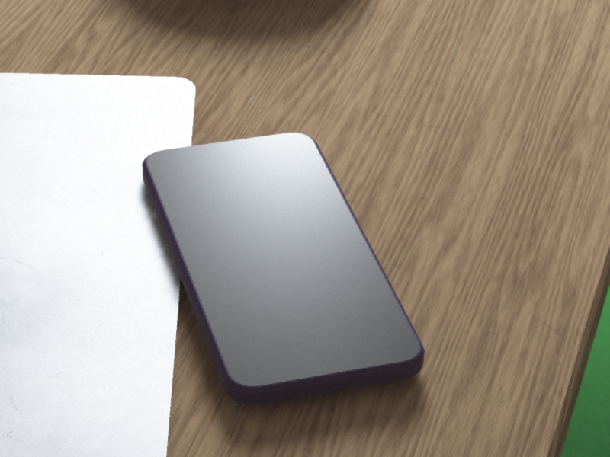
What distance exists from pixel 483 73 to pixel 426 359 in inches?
7.77

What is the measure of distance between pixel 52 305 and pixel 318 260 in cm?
10.0

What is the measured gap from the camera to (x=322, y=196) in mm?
731

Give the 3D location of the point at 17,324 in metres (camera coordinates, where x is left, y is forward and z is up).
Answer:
(0.104, 0.677, -0.035)

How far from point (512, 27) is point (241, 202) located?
7.83 inches

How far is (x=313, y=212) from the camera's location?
0.723 meters

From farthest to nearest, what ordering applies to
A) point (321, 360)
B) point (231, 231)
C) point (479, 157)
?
point (479, 157), point (231, 231), point (321, 360)

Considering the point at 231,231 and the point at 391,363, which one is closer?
the point at 391,363

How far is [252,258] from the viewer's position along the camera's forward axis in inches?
27.50

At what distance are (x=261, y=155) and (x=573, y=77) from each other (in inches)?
6.30

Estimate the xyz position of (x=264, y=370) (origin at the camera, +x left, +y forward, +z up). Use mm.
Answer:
(14, 648, -49)

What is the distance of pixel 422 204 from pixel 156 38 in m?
0.167

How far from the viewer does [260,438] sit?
2.089 ft

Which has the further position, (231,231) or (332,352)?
(231,231)

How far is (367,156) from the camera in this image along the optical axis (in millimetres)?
774

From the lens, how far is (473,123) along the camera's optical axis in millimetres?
796

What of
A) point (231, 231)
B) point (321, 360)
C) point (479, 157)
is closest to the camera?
point (321, 360)

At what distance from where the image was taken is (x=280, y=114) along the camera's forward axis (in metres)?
0.797

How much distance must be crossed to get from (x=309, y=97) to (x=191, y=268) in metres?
0.143

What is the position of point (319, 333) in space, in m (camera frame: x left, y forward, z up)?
(-0.005, 0.665, -0.037)

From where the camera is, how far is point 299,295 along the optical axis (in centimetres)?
68.2

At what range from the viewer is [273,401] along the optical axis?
2.116ft

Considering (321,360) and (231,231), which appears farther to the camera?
(231,231)
